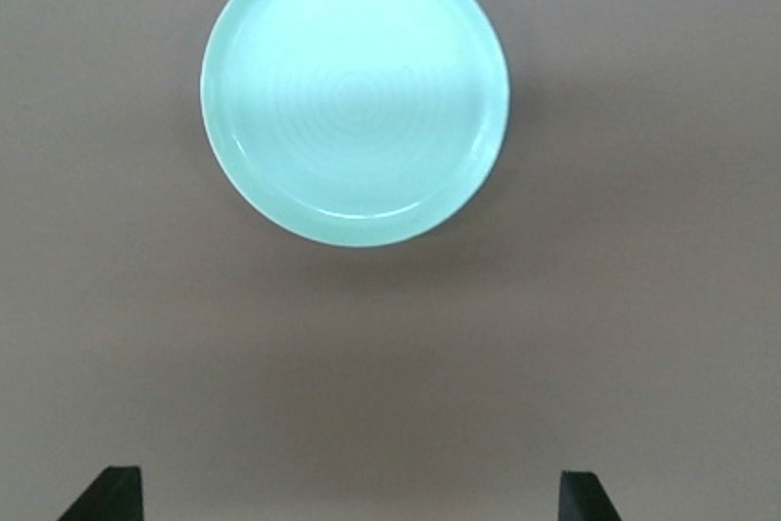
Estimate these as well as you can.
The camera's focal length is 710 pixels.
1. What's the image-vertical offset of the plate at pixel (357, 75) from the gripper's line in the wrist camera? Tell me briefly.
12.6 cm up in the tool frame.
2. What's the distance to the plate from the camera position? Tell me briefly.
43.0 cm.
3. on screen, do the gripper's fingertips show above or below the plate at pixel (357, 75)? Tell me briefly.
The gripper's fingertips appear below the plate at pixel (357, 75) in the image.
